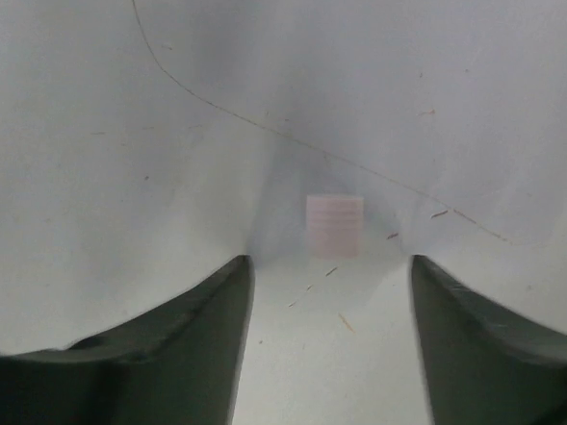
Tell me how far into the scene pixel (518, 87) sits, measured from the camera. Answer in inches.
5.5in
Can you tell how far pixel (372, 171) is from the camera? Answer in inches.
5.9in
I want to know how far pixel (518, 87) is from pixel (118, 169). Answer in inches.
5.8in
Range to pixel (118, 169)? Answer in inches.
6.2in
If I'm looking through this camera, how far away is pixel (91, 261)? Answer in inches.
6.4in
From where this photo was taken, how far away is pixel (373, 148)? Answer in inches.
5.8in
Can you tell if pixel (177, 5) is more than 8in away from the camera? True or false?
False
